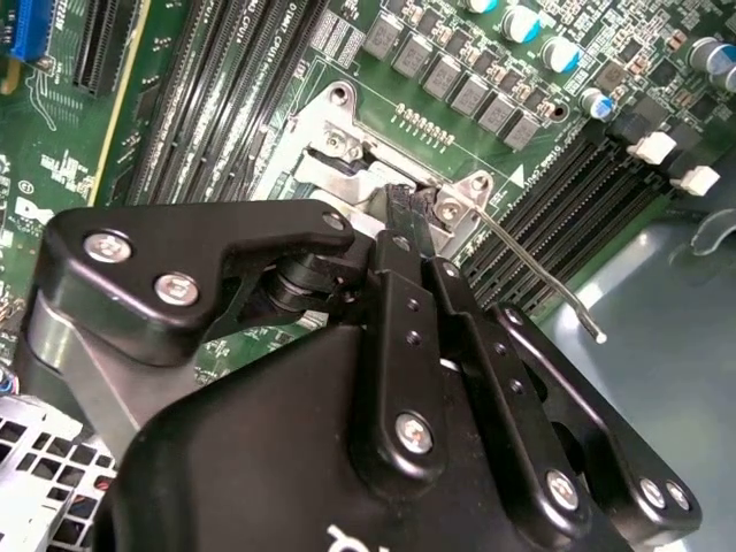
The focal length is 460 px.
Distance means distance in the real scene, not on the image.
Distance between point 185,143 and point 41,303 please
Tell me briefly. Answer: Close to 9.4 cm.
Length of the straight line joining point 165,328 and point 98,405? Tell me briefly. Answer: Roughly 1.6 cm in a straight line.
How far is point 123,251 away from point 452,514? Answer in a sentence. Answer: I'd say 6.4 cm.
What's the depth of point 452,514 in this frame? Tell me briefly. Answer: Approximately 6.6 cm.
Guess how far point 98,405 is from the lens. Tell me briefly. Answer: Looks like 6.8 cm.
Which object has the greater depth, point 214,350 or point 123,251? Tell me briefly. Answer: Point 214,350.
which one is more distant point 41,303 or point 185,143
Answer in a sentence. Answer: The more distant is point 185,143.
